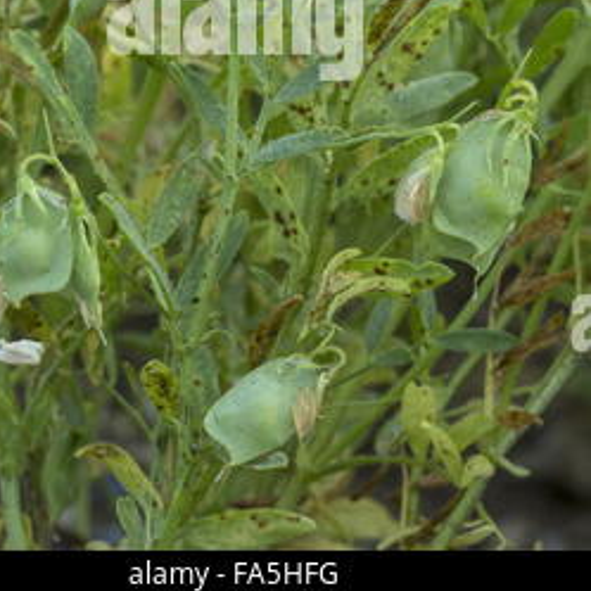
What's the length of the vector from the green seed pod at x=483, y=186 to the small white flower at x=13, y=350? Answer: 47 mm
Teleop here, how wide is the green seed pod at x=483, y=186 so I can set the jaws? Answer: 8 mm
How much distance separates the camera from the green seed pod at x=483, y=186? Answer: 254 mm
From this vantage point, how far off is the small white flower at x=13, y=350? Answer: 265 mm
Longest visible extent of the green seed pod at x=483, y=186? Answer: 14 mm
